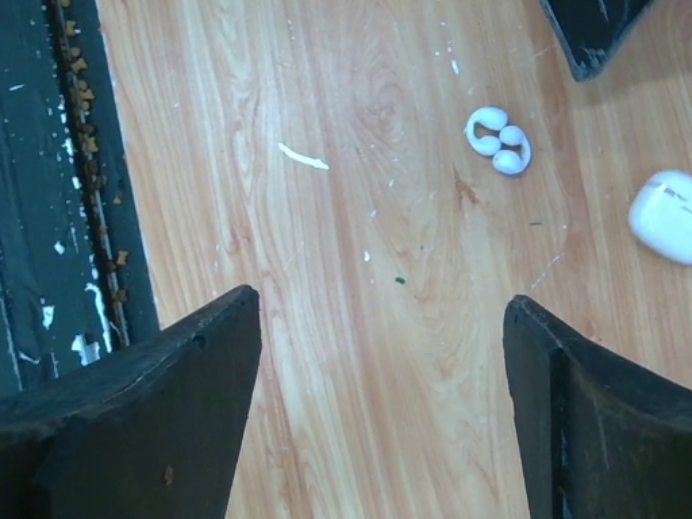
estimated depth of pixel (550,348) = 10 cm
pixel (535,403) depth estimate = 11 cm
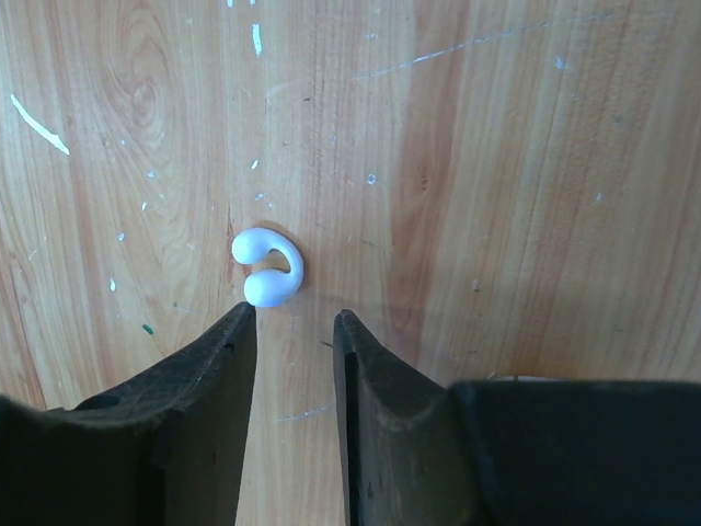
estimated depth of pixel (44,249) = 21 cm
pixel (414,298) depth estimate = 16 cm
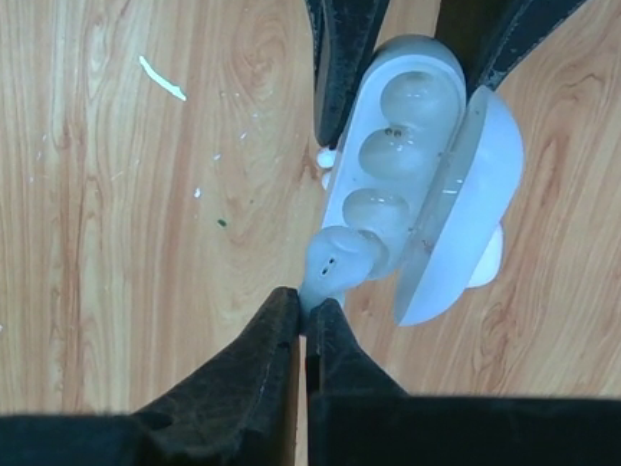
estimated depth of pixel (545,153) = 40 cm
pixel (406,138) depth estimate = 14 cm
